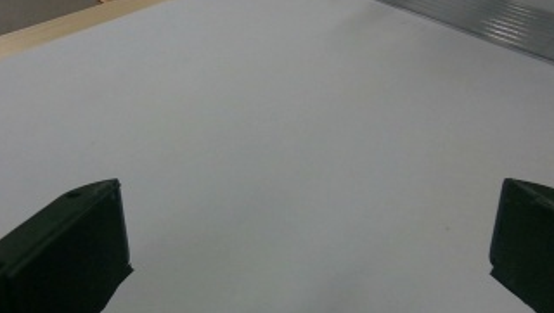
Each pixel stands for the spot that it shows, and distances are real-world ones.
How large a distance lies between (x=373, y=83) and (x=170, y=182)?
17.3 cm

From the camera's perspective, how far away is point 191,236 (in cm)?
19.9

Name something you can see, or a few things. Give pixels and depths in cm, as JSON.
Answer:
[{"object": "tray", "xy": [490, 16], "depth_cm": 37.0}]

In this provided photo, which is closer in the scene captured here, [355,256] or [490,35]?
[355,256]

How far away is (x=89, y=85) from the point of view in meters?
0.30

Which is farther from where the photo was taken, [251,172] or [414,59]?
[414,59]

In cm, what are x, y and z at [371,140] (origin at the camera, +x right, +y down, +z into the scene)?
(6.3, -1.0, 25.0)

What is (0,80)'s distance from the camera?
0.30 meters

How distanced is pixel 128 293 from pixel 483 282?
171 mm

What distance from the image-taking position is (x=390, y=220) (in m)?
0.21

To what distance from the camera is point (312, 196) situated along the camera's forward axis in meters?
0.22

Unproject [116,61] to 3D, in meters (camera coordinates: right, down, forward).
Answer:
(-0.137, -0.081, 0.322)

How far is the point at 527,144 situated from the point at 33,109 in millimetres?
348

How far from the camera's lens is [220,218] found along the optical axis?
0.21 metres

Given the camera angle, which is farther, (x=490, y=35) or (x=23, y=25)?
(x=23, y=25)

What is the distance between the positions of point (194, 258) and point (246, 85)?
0.497 feet

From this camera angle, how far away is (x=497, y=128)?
0.26 meters

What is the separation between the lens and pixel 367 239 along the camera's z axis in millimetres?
197
